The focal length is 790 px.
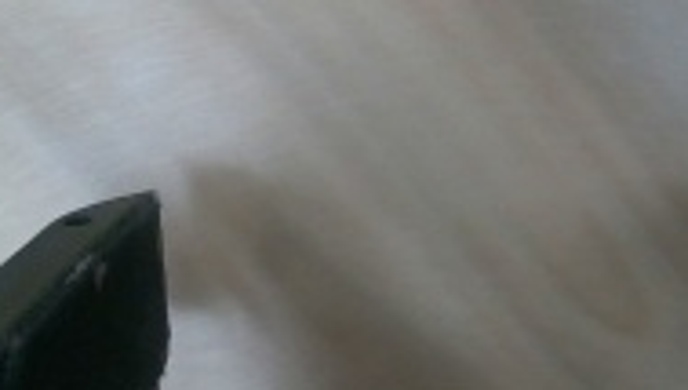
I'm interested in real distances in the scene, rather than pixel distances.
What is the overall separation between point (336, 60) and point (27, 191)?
4.8 cm

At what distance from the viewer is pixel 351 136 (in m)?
0.111

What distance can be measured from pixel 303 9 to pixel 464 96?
25mm

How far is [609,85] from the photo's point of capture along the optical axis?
0.108 metres

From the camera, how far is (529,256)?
4.42 inches

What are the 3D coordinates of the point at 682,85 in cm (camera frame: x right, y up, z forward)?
(4.7, 1.5, 10.8)

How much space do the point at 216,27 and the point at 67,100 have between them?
23 mm

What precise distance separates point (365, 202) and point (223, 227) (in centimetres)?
2.1

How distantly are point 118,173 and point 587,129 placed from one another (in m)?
0.066

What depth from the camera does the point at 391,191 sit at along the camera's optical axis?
112mm

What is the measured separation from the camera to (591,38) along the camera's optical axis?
0.108 metres

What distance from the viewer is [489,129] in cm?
11.0

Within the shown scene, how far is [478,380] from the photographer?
4.53 inches

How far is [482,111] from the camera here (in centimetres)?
11.0

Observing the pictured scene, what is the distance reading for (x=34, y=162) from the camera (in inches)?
4.51

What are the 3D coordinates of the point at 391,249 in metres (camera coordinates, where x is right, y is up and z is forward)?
(0.007, -0.008, 0.113)

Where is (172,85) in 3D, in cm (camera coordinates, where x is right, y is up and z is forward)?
(-2.3, 1.5, 11.2)

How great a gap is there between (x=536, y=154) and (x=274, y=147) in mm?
37
